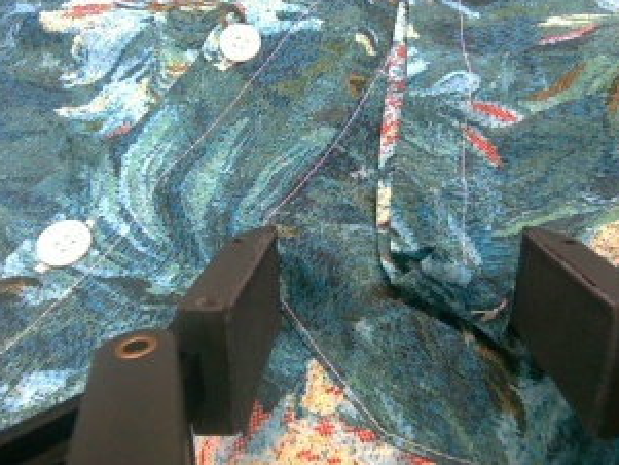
**distance camera point (476, 426)
Report lengths in centimetres.**
About 8.7 cm

**Distance of point (1, 243) from the lens? Report lengths in centimetres.**
About 13.5 cm

**distance from camera to point (358, 245)? Report lengths in centimetres.**
About 11.4 cm

**whats closer to the camera point (356, 319) or point (258, 130)**
Point (356, 319)

